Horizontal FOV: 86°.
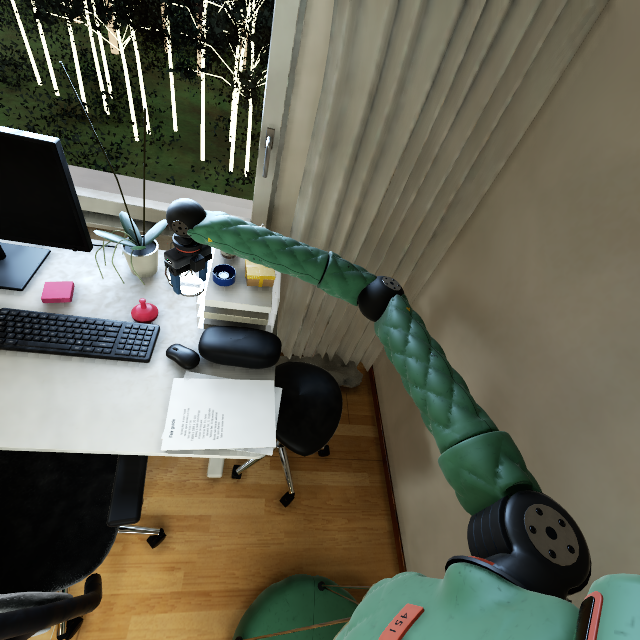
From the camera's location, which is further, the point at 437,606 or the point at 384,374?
the point at 384,374

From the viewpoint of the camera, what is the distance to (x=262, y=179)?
132.0 cm

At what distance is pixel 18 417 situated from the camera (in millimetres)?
859

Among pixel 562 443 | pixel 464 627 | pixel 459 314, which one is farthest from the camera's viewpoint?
pixel 459 314

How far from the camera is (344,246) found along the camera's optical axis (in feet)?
4.921

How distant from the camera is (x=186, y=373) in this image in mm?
1036

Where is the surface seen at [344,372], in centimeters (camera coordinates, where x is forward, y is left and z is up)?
(203.6, -14.6, -31.2)

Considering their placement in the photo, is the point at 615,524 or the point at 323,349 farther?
the point at 323,349

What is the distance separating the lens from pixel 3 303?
3.419 feet

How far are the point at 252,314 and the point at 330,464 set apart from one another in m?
1.023

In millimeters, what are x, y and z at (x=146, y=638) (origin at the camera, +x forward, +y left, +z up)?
(1211, 613, -1125)

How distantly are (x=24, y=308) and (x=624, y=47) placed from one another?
70.00 inches

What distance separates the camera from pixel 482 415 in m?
0.621

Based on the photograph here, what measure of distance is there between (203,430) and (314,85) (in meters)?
1.121

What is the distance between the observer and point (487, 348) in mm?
1174

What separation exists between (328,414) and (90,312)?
86.9 centimetres

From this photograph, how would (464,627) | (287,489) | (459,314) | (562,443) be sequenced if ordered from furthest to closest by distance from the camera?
(287,489), (459,314), (562,443), (464,627)

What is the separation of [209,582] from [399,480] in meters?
0.910

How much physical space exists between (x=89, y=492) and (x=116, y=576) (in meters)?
0.540

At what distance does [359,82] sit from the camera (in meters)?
1.003

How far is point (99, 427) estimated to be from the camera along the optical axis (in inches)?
35.01

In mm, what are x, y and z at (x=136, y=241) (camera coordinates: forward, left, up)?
(1182, 633, 271)
